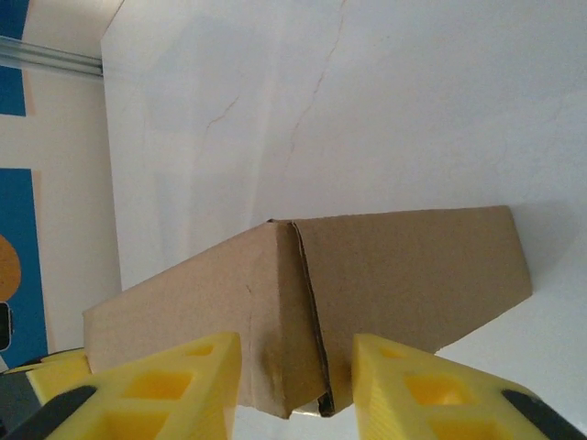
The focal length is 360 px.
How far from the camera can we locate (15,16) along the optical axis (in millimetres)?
643

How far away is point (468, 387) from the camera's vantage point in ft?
0.21

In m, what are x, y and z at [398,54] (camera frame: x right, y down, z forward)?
(0.072, -0.112, 0.243)

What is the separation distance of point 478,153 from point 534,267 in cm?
7.0

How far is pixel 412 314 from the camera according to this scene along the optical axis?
121 mm

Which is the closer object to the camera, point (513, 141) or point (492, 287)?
point (492, 287)

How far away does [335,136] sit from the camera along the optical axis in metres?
0.29

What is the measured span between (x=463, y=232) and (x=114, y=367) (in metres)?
0.22

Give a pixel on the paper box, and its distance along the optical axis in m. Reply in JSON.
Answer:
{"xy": [414, 270], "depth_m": 0.129}

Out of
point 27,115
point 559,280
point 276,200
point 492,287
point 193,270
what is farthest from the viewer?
point 27,115

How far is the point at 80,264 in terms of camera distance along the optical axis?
0.76 m

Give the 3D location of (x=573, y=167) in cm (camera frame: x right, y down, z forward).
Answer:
(13.9, -2.6, 17.6)

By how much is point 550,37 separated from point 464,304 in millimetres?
145

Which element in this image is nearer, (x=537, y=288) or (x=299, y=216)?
(x=537, y=288)

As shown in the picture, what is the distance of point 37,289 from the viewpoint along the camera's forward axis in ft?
2.31

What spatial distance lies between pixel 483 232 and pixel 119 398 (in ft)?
0.55

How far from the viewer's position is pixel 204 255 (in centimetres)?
13.2

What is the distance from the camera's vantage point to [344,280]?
0.11 m
